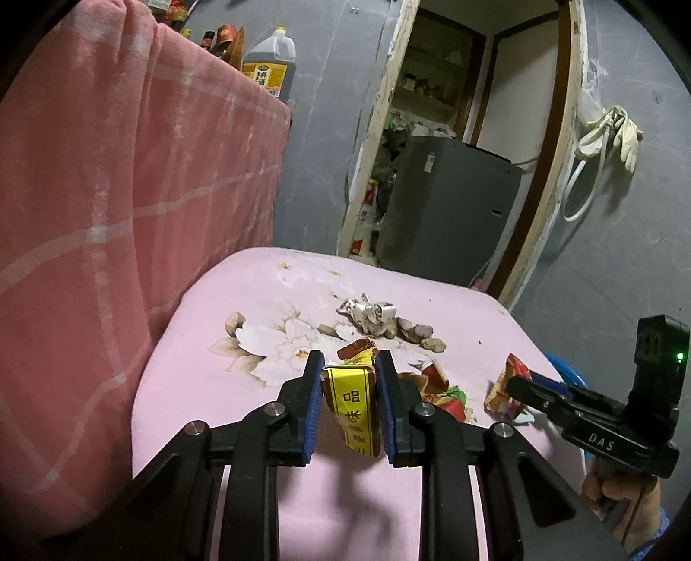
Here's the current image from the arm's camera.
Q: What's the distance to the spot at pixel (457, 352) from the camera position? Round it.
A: 0.27 m
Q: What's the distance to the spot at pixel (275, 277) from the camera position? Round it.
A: 0.31 m
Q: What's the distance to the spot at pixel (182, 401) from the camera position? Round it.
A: 0.15 m
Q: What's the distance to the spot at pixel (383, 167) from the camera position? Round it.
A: 1.59 m
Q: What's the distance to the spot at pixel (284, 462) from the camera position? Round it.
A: 0.07 m
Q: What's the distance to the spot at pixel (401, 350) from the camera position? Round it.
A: 0.25 m
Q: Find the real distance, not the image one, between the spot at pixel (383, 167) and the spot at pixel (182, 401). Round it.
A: 1.73 m
